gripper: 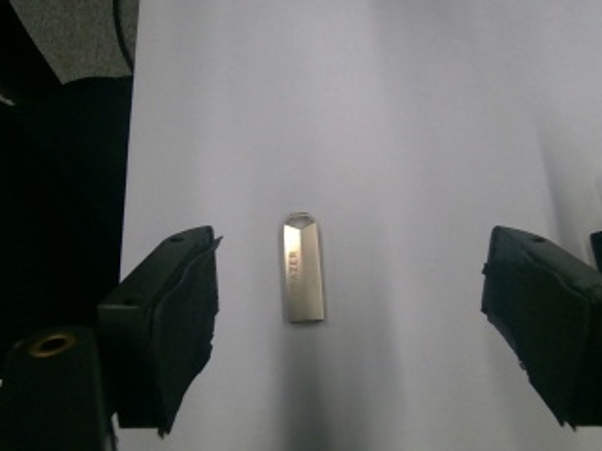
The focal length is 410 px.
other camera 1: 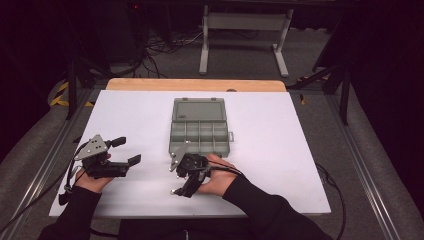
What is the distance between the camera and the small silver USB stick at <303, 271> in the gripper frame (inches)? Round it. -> 6
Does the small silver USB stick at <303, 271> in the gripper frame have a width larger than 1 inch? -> No.
